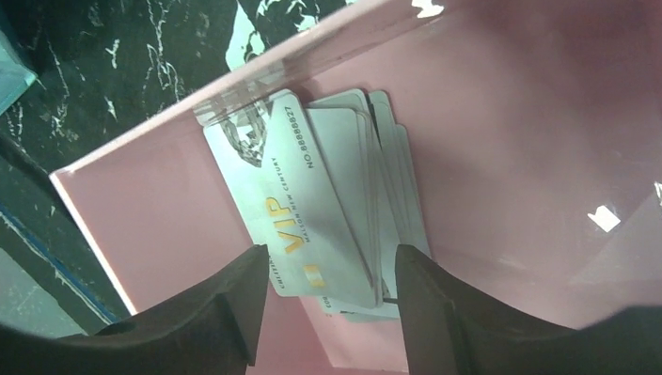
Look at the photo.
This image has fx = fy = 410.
[request] Pick the farther one: pixel <155, 345> or the pink tray at <548, 111>.
[reply] The pink tray at <548, 111>.
[request] What is the depth value of pixel <358, 95>, in metres?
[reply] 0.151 metres.
[request] Tell me by how much pixel <60, 102> is farther from the camera than pixel <289, 189>. Answer in metres.
[reply] 0.079 metres.
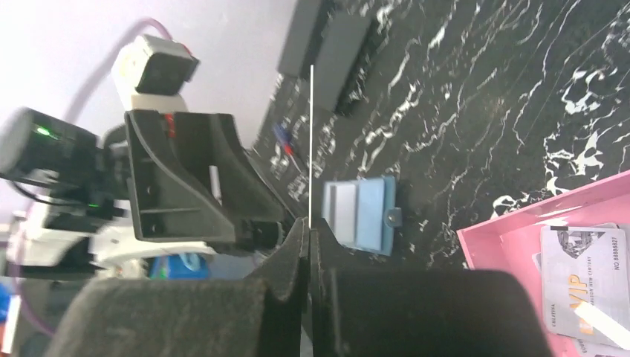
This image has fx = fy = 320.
[request] Pick the farther one: the card holder at <360, 216> or pixel <232, 16>.
[reply] Pixel <232, 16>.
[request] What is the depth value of pixel <616, 278>, in metres?
[reply] 0.246 metres.
[request] Tell me by how much pixel <573, 134> is farther from the camera than pixel <160, 143>. Answer in metres.
[reply] 0.055 metres.
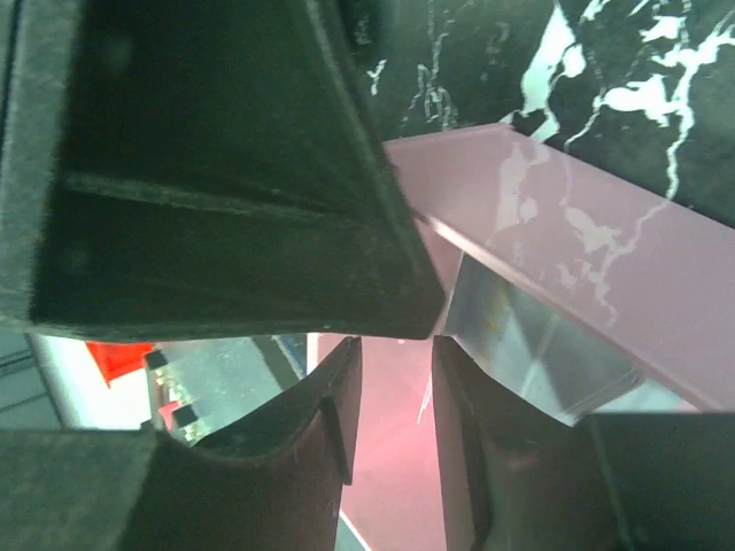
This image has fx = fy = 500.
[request] Pick the farther one: the shiny grey card at <524, 339> or pixel <566, 268>.
[reply] The shiny grey card at <524, 339>.
[request] What is the depth value of the tray wall at <650, 287>, in metres?
[reply] 0.098 metres.
[request] Tell me by how much pixel <544, 403> is farther from the camera than pixel <578, 179>. Answer in metres.
[reply] 0.054 metres.
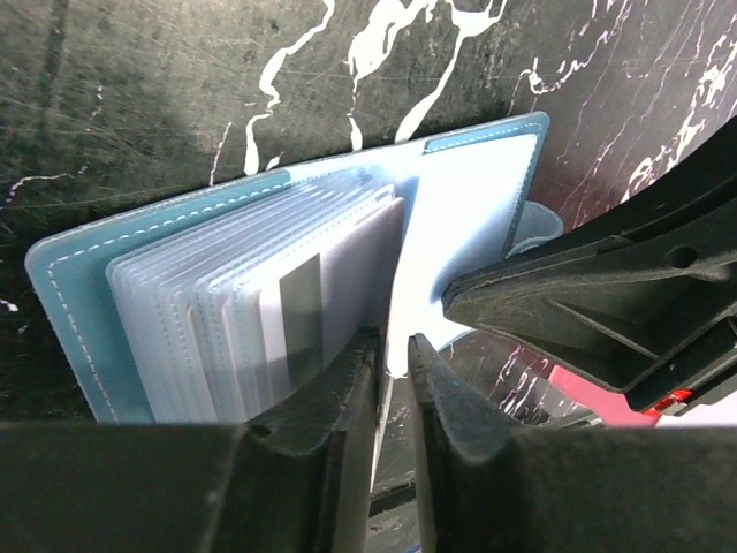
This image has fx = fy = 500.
[request] Pick the farther one: pixel <335, 508> or pixel <149, 310>.
[reply] Pixel <149, 310>.
[request] What is the depth value of pixel <227, 31>, in metres?
[reply] 0.101 metres.
[request] Tell me by how much pixel <728, 50> is farther from the camera than the grey-white credit card at <304, 317>. Answer in metres.
[reply] 0.155 metres.
